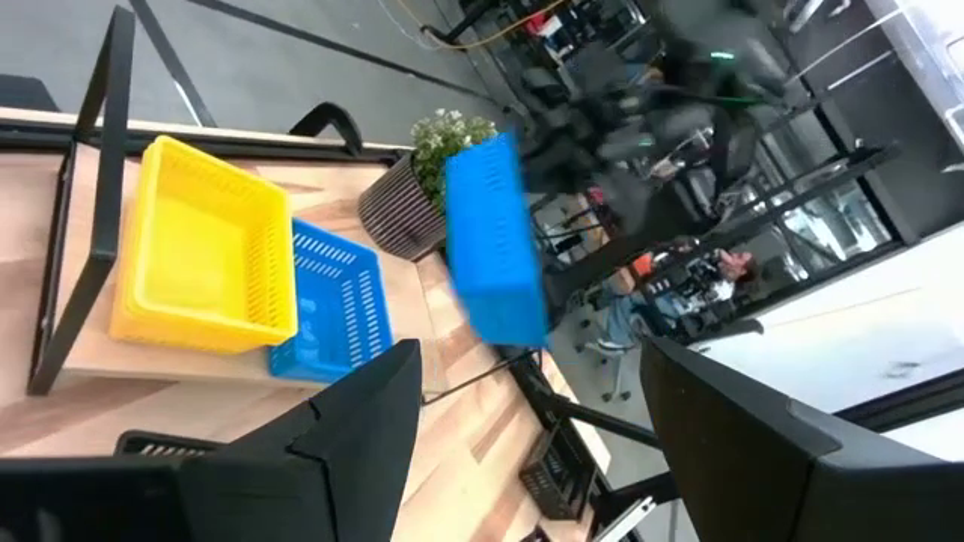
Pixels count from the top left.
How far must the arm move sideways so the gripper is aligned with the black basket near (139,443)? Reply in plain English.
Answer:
The lateral shift required before the jaws line up with the black basket near (139,443) is 24.6 cm left.
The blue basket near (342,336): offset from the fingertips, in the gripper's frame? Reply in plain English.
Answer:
In the end effector's own frame, reaching the blue basket near (342,336) takes a move of 16.4 cm left, 18.1 cm down and 36.6 cm forward.
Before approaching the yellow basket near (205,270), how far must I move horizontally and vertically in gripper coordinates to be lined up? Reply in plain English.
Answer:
The sideways and vertical offset from the gripper's axis to the yellow basket near (205,270) is 24.4 cm left and 7.7 cm down.
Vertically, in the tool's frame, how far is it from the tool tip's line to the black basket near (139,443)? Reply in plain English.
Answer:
Seen from the wrist camera, the black basket near (139,443) sits off the gripper axis vertically, at 16.2 cm down.
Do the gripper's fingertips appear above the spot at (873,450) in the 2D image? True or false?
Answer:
True.
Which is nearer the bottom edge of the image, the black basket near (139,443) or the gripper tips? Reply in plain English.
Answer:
The black basket near (139,443) is closer to the bottom edge than the gripper tips.
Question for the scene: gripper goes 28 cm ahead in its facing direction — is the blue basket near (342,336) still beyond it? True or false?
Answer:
True
